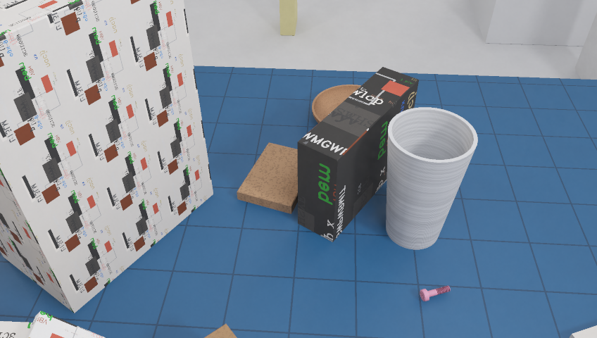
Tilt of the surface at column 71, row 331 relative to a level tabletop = 41°
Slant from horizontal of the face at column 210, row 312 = 0°
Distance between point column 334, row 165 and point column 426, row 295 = 13cm
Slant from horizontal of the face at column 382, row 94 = 0°
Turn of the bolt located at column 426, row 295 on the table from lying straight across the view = 17°
